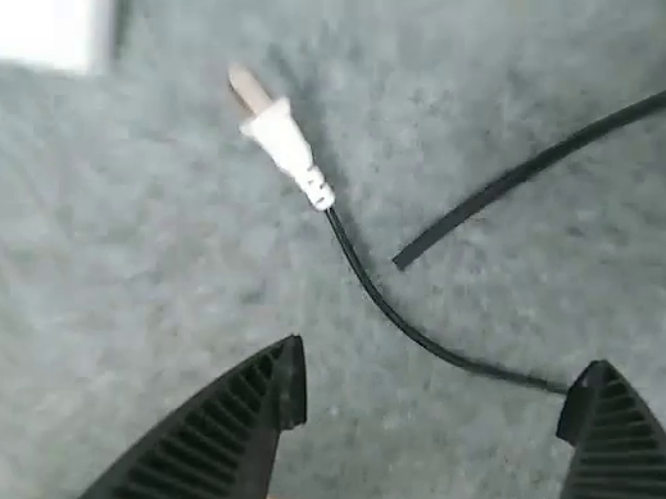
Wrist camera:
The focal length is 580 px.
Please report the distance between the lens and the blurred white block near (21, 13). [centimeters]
17.8 cm.
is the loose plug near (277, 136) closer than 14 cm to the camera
No.
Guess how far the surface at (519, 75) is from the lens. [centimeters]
19.5 cm.
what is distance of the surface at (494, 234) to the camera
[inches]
8.1 in.
